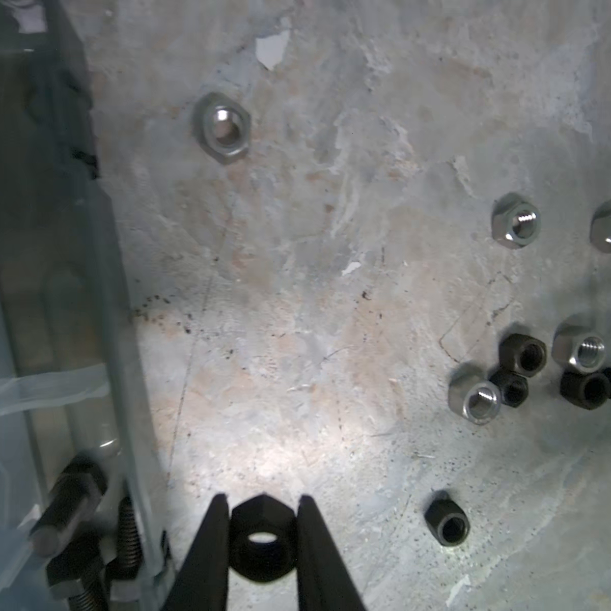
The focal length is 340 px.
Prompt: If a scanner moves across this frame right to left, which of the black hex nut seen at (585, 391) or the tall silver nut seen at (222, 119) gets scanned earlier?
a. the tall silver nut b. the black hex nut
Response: b.

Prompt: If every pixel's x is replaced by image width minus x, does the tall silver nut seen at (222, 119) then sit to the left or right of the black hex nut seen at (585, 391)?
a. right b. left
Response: a.

